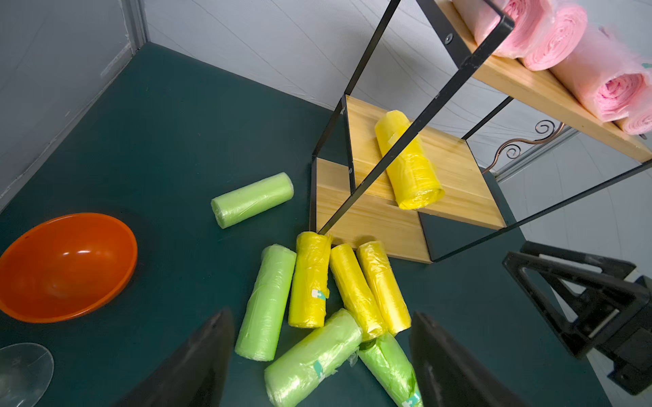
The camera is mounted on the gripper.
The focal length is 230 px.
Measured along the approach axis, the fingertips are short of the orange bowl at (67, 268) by 143 mm.
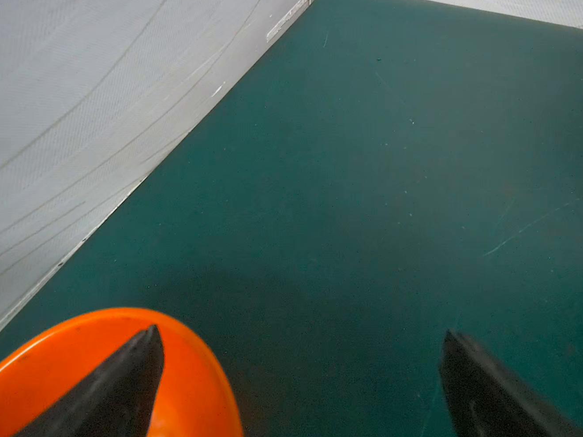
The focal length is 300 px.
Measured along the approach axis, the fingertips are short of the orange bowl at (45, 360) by 14 mm.
